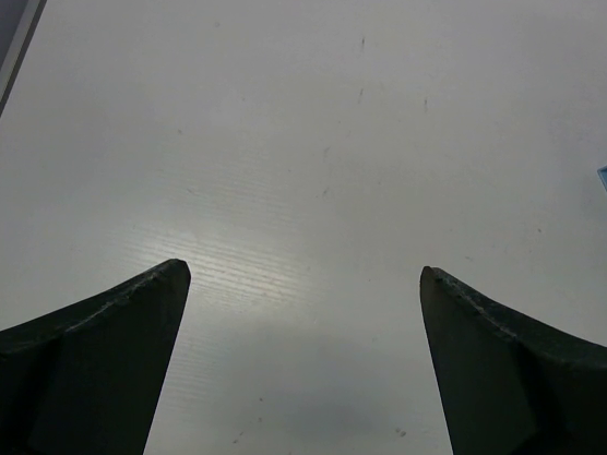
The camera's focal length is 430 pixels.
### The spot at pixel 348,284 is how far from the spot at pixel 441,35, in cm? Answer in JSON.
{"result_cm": 26.8}

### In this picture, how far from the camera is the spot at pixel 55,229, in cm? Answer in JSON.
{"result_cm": 36.0}

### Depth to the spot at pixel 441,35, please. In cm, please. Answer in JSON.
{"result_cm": 42.4}

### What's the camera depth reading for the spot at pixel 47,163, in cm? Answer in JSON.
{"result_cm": 37.1}

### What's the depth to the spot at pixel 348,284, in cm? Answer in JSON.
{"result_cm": 36.8}

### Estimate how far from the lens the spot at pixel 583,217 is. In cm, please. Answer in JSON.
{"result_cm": 39.7}

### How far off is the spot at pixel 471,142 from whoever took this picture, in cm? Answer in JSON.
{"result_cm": 40.3}

